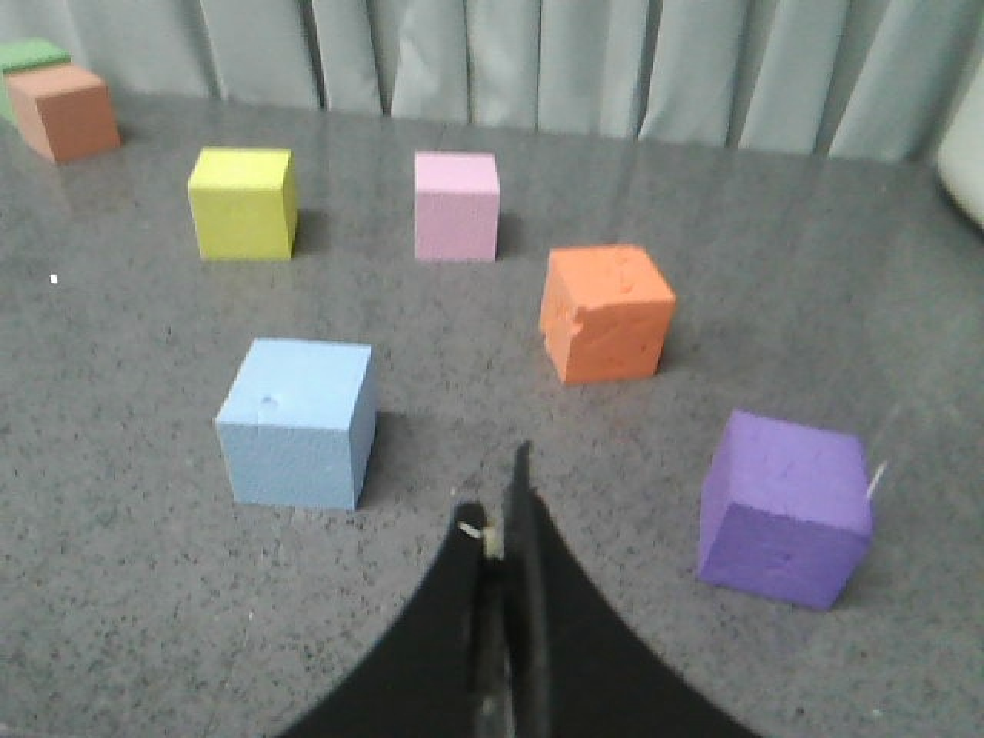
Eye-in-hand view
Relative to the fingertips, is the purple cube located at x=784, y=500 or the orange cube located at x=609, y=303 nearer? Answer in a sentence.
The answer is the purple cube.
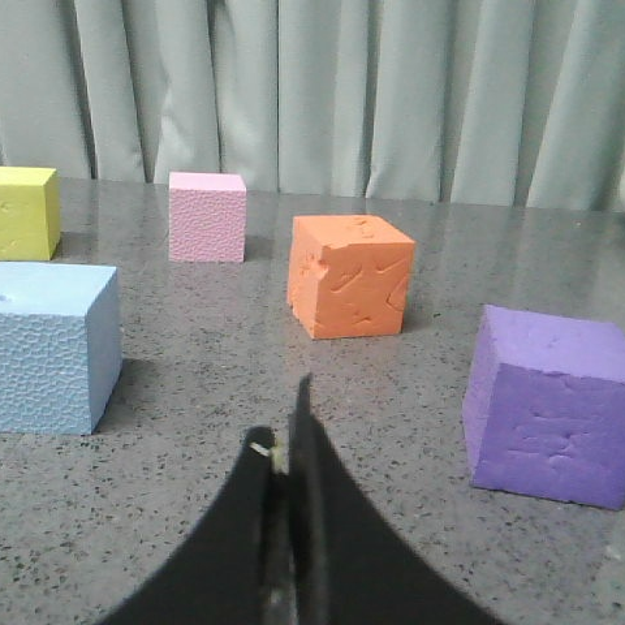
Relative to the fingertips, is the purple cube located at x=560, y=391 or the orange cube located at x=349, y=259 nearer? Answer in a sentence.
The answer is the purple cube.
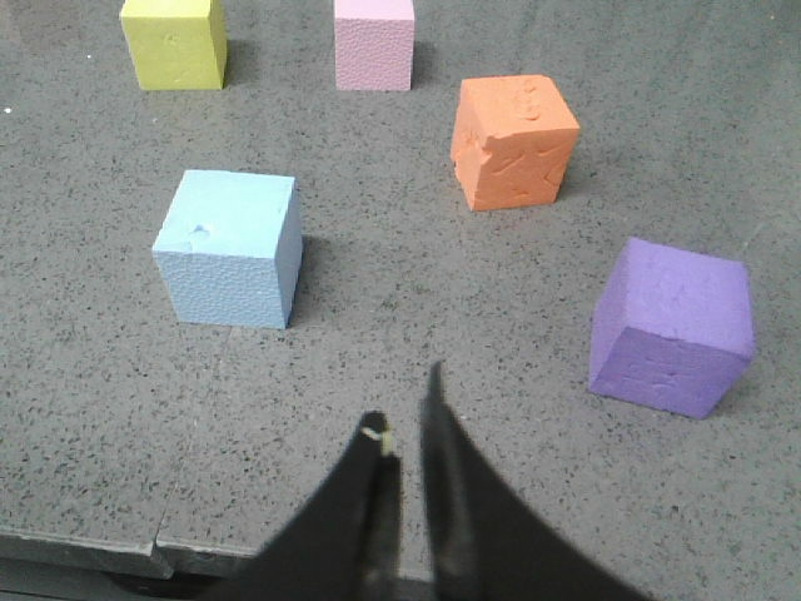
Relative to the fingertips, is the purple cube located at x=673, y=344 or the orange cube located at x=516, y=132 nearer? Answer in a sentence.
The answer is the purple cube.
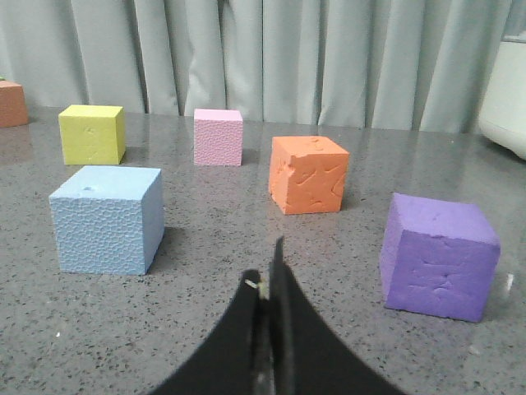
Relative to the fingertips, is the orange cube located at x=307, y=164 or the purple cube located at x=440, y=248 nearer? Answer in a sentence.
The answer is the purple cube.
